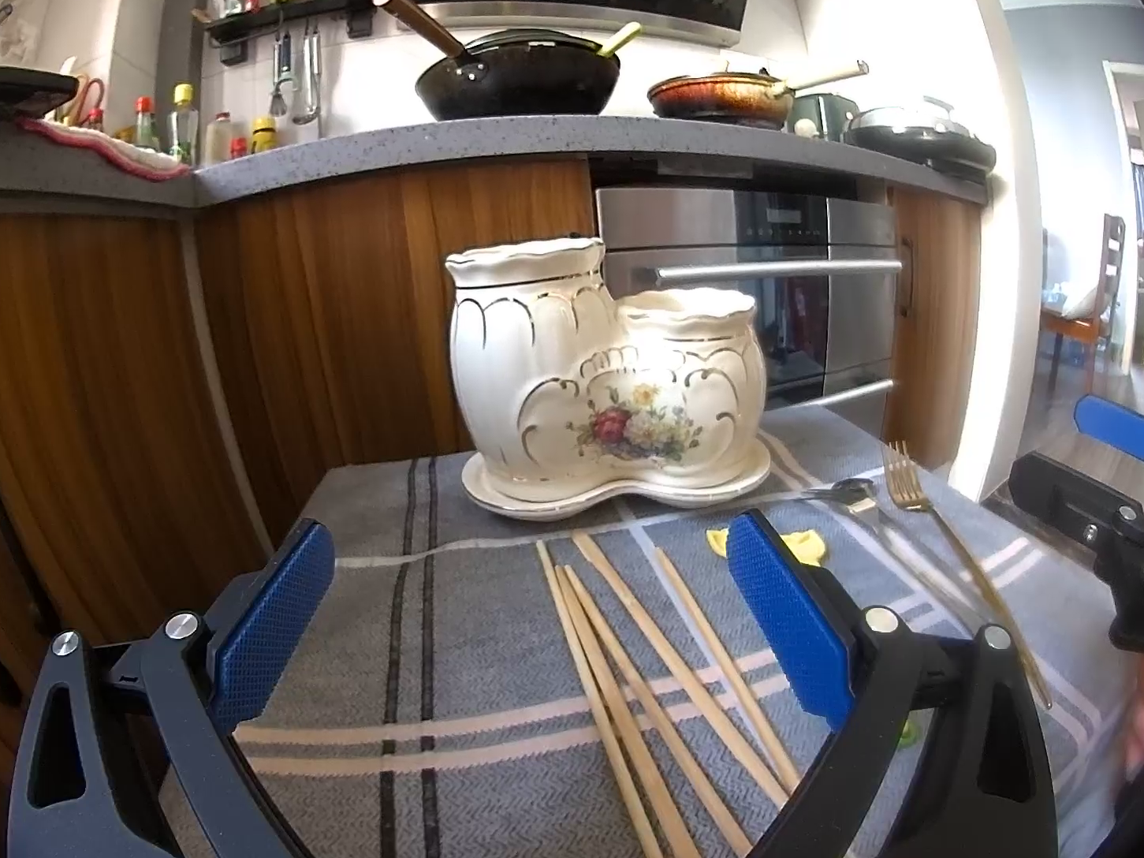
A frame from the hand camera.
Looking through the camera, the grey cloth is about 13.5 cm away.
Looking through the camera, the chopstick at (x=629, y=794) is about 11.0 cm away.
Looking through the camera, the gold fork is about 26.0 cm away.
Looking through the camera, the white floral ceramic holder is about 23.2 cm away.
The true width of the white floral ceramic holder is 16.3 cm.
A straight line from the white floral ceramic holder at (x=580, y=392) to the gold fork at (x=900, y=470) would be 23.9 cm long.
